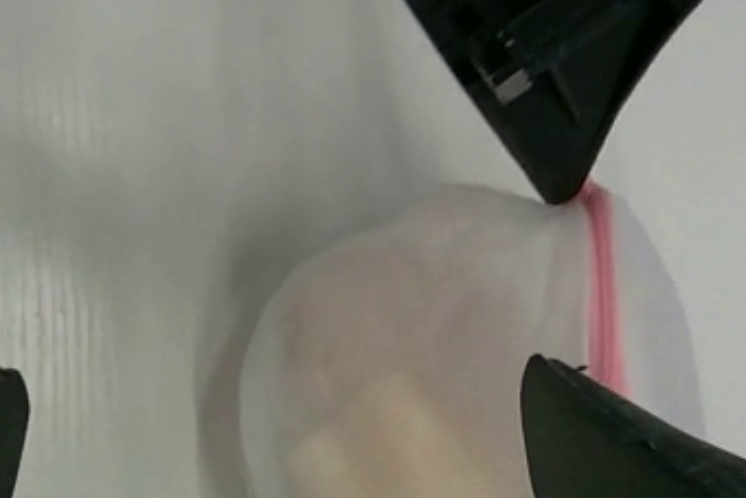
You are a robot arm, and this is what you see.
In order to align with the laundry bag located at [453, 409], should the arm translate left or right? Return JSON.
Answer:
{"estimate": "right"}
Tell me whether the jaws would still fall short of the laundry bag once pushed 3 centimetres along their axis. Return JSON.
Answer:
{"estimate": true}
